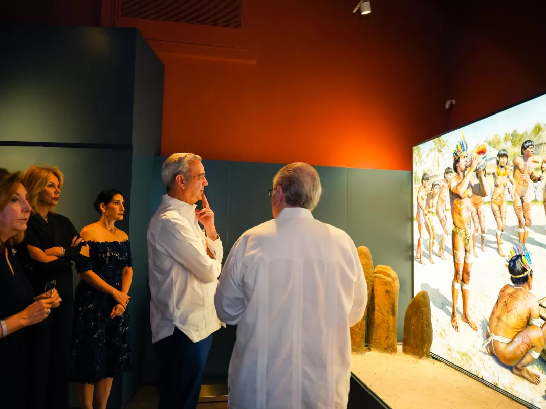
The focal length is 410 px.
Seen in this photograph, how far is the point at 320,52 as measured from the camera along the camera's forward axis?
4.43 m

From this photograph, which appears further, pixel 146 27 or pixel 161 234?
pixel 146 27

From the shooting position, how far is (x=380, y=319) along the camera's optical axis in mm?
3634

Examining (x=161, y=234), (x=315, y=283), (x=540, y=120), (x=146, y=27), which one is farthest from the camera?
(x=146, y=27)

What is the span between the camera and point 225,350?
12.1 feet

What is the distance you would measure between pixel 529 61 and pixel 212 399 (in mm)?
3743

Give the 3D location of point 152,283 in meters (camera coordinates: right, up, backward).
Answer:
(-0.60, -0.40, -2.04)

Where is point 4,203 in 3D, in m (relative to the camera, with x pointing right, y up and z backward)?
(-1.00, 0.00, -1.52)

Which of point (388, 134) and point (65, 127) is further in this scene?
point (388, 134)

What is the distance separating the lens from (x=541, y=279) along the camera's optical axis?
7.96 feet

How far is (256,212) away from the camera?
3822 millimetres

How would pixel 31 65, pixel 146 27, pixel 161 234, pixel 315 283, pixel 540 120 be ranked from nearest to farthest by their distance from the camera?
1. pixel 315 283
2. pixel 161 234
3. pixel 540 120
4. pixel 31 65
5. pixel 146 27

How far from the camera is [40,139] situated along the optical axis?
3140mm

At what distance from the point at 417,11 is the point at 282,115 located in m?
1.92

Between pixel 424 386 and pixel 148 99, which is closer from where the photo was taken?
pixel 424 386

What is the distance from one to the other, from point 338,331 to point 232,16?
12.1ft

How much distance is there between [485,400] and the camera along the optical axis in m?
2.59

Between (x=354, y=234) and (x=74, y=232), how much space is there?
249 cm

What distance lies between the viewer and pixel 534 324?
96.2 inches

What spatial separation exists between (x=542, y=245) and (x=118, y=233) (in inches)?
108

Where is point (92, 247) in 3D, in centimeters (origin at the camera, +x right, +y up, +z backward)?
(-119, -29, -272)

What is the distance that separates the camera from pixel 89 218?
3143 mm

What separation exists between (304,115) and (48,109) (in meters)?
2.42
